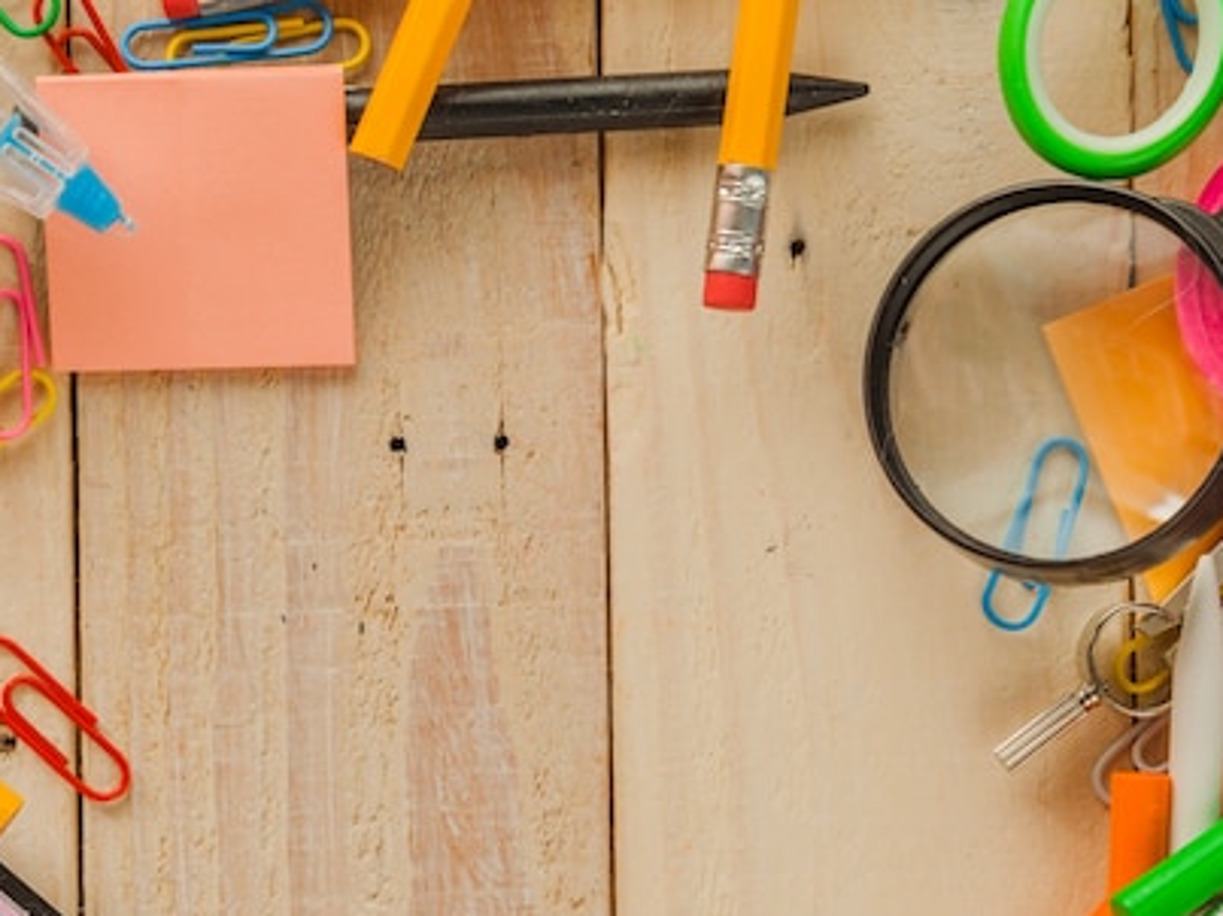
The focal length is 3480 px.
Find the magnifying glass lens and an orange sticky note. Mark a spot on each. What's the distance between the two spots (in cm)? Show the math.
Magnifying glass lens: pixel (1063, 383), depth ≈ 53.9 cm
Orange sticky note: pixel (207, 222), depth ≈ 54.4 cm
Gap in the image plane ≈ 13.5 cm
Depth gap = 54.4 - 53.9 = 0.5 cm
Straight-line distance = sqrt(gap in the image plane^2 + depth gap^2) = sqrt(13.5^2 + 0.5^2) = 13.5 cm
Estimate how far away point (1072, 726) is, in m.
0.55
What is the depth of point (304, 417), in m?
0.55
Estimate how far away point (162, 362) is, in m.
0.55
